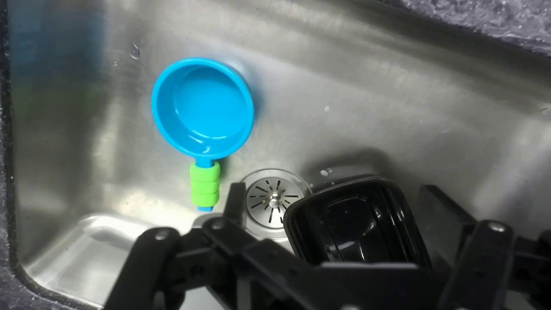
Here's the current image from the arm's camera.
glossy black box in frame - yes
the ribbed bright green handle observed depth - 40.0 centimetres
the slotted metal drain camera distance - 44.9 centimetres
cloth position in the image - no cloth in view
